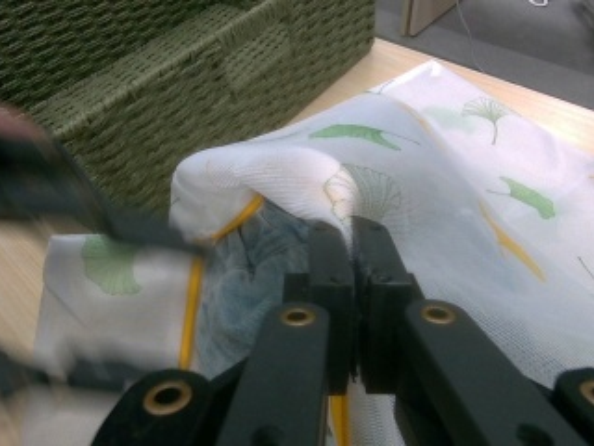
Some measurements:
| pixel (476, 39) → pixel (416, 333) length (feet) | 7 |
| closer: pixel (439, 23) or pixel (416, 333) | pixel (416, 333) |
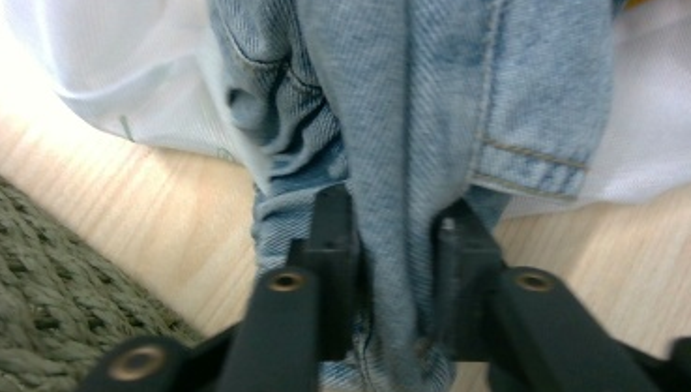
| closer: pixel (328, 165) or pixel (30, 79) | pixel (328, 165) |
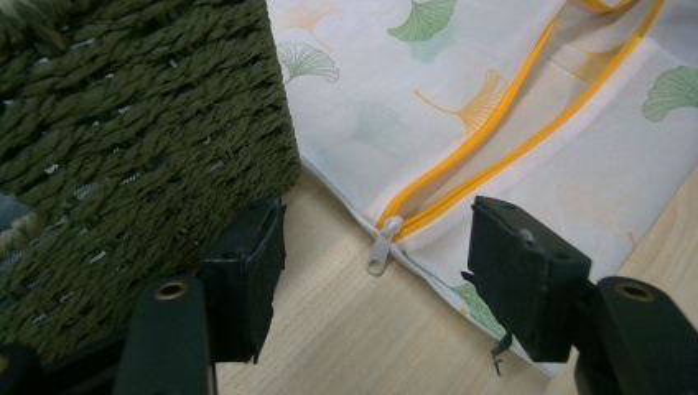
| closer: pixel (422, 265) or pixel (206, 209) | pixel (206, 209) |
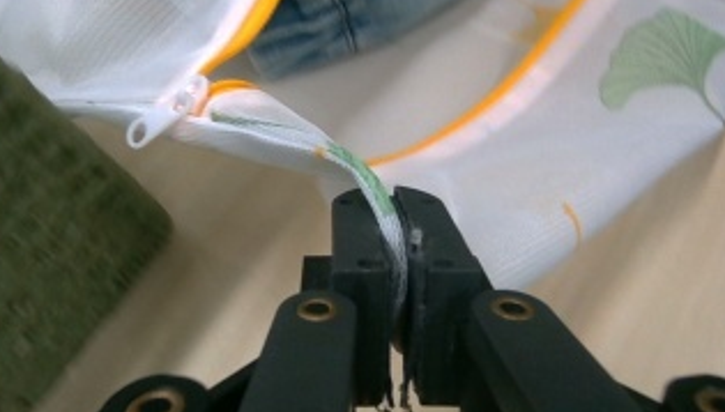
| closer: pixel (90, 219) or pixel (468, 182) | pixel (90, 219) |
